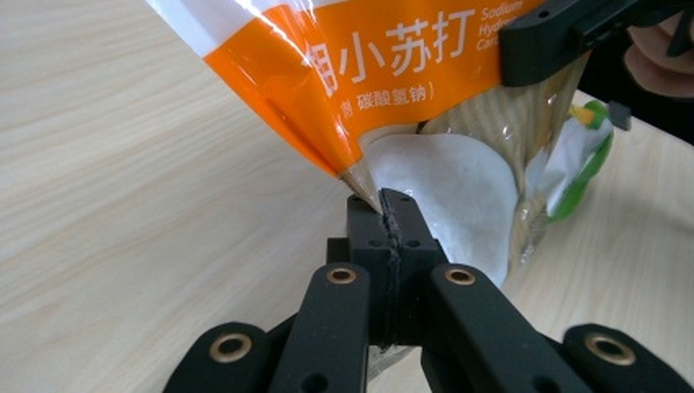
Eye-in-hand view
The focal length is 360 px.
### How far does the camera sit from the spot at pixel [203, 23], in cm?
6.2 cm from the camera.

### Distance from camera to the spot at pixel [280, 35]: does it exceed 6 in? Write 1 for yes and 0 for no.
0

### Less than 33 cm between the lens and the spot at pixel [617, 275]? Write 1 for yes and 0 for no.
1

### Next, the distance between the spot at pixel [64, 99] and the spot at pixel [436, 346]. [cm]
Close to 25.2 cm.

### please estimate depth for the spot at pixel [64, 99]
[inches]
Close to 8.4 in.

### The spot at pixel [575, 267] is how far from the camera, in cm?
About 20.5 cm.

